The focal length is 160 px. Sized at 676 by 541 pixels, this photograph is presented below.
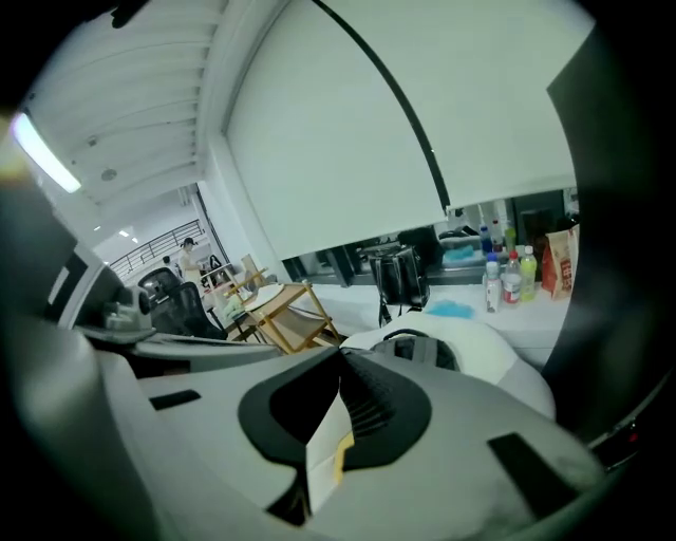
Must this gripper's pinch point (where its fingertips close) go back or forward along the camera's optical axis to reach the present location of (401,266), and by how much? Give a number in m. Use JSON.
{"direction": "forward", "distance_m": 0.573}

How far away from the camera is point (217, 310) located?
213.4cm

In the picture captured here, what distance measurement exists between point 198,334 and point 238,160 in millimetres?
1772

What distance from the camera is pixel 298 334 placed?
2.627 ft

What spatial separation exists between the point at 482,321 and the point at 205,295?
3384mm

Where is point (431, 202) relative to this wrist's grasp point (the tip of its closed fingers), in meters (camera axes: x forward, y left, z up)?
(0.449, -0.370, 0.316)

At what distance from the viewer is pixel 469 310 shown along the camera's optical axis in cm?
50.5

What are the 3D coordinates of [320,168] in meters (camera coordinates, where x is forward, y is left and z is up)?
(0.816, 0.108, 0.569)

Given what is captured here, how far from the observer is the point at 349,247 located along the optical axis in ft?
4.167

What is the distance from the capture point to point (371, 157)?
616mm

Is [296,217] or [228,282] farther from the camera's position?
[228,282]

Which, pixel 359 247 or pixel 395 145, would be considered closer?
pixel 395 145

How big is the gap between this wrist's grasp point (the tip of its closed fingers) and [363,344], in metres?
0.556

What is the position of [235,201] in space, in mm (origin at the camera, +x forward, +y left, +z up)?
(1486, 1142, 737)

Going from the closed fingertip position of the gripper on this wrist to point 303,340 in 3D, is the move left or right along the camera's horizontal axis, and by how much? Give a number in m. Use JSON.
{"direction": "left", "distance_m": 0.167}

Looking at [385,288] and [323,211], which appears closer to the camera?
[385,288]

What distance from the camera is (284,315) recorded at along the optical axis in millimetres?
1118

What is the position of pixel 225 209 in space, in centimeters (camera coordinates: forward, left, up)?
(172.0, 145.9, 75.4)

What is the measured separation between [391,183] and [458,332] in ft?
2.054

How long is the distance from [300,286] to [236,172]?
1.685 m

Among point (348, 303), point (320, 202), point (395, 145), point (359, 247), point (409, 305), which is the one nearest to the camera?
point (395, 145)

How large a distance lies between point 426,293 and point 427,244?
40.2 cm

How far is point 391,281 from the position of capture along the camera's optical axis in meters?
0.760

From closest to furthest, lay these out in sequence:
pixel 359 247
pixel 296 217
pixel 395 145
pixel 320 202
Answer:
pixel 395 145 → pixel 320 202 → pixel 296 217 → pixel 359 247

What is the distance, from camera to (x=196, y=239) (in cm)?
502.4

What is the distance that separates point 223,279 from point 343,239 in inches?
105.26

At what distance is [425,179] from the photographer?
1.727 ft
